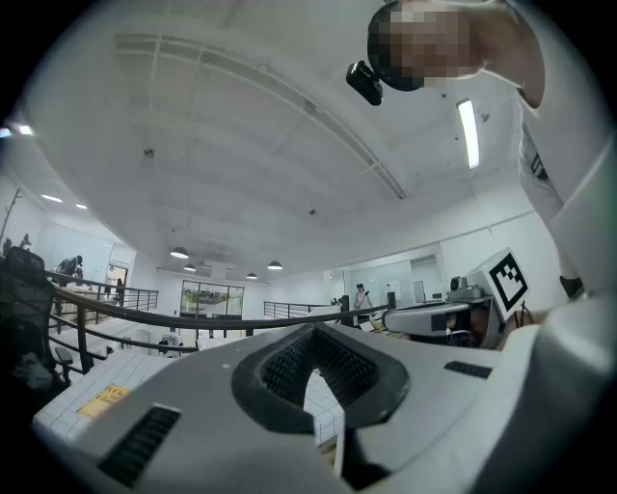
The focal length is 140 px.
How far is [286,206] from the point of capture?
3898mm

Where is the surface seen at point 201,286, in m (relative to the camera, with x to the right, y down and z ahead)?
(-5.240, 1.848, 6.002)

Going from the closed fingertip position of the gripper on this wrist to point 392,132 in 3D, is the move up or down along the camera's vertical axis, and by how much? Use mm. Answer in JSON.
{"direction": "up", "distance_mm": 1821}

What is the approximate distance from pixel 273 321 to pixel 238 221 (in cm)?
402.0

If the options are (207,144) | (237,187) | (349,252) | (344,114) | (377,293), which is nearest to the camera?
(344,114)

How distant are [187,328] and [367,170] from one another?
3.22 meters

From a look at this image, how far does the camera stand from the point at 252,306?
6.29 metres

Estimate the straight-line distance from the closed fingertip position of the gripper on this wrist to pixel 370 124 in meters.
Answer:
2.52

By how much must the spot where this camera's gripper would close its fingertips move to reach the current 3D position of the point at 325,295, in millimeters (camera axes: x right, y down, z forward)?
(549, 1586, 4728)

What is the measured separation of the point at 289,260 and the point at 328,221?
2.42 m

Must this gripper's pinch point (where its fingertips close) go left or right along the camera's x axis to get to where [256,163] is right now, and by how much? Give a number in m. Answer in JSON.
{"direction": "left", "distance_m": 1.035}

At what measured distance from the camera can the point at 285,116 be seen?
1.70 metres

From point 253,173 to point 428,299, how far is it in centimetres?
727.8

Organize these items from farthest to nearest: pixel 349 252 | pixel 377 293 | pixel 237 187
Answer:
pixel 377 293, pixel 349 252, pixel 237 187

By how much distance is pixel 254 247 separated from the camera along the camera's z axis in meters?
6.00

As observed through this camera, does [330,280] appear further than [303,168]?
Yes

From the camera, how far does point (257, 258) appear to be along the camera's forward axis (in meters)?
6.75

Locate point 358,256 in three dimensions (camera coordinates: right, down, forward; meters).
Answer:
(1.310, 0.218, 3.775)

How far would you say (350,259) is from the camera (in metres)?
3.93

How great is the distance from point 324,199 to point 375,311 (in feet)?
9.24

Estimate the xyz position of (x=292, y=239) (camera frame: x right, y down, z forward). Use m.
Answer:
(-0.650, -0.325, 5.676)

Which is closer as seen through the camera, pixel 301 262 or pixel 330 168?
pixel 330 168

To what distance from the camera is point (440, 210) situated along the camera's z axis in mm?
2378

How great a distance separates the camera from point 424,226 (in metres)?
2.60

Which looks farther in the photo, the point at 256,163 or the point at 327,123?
the point at 256,163

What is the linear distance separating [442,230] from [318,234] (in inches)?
140.23

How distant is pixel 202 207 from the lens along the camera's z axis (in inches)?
141.32
